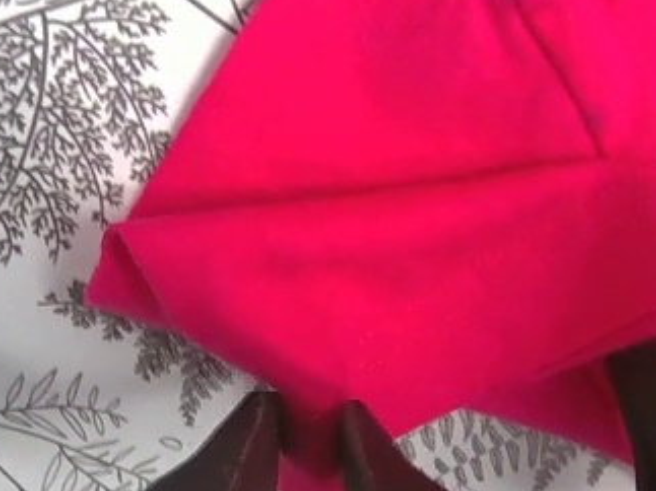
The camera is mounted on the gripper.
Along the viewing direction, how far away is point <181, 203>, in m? 0.137 meters
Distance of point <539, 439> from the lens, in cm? 20.0 centimeters
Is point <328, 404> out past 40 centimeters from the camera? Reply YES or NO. NO
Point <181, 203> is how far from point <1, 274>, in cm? 3.3 centimeters
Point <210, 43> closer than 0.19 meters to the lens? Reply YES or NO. YES
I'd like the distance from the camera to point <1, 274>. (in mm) 133 millimeters
